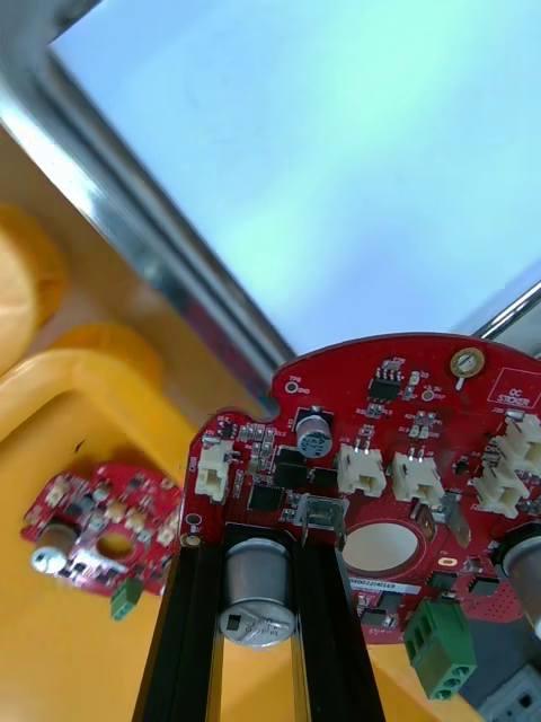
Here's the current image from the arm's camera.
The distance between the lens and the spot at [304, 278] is 204 mm.
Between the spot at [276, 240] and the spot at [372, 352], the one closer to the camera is the spot at [372, 352].
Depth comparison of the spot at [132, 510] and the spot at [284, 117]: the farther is the spot at [132, 510].
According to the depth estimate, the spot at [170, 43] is 169 mm from the camera.
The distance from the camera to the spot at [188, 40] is 169 mm.
